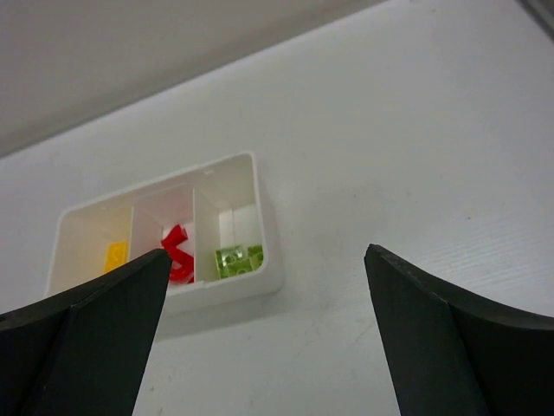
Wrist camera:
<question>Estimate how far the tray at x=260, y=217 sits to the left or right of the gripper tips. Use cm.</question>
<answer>Estimate: 1.3 cm left.</answer>
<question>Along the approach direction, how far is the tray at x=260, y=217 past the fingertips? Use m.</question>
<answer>The tray at x=260, y=217 is 0.134 m ahead.</answer>
